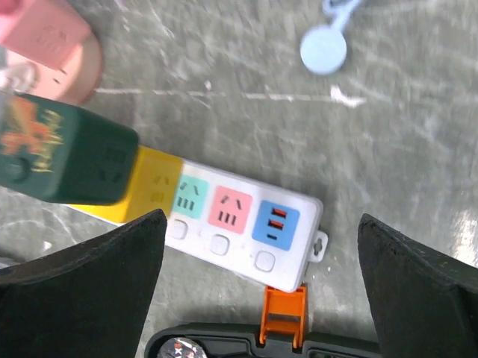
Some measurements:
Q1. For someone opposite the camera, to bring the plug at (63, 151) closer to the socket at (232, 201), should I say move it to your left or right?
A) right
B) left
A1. B)

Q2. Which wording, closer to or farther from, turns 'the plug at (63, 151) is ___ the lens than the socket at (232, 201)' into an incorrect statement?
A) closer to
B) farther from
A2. B)

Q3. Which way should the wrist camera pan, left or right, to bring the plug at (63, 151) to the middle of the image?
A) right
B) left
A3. B)

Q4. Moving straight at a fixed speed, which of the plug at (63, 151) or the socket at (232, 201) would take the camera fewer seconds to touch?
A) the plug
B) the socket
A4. A)

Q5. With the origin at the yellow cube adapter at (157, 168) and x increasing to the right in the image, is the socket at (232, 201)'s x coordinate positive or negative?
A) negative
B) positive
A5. B)

